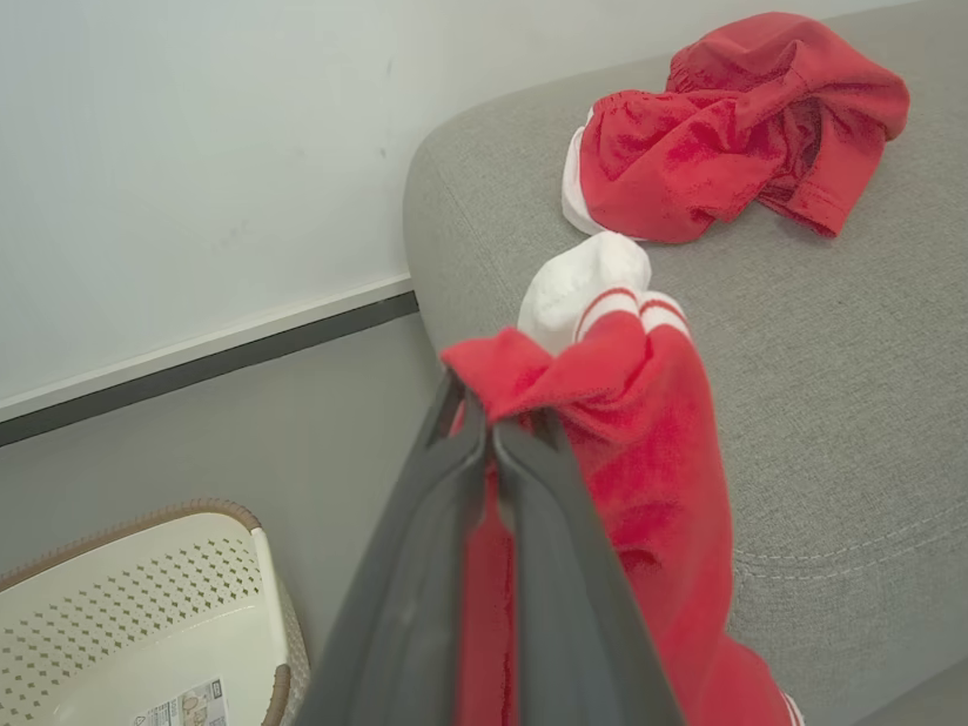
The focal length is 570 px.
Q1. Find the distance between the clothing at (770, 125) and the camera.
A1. roughly 321 millimetres

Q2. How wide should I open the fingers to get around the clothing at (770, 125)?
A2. roughly 187 millimetres

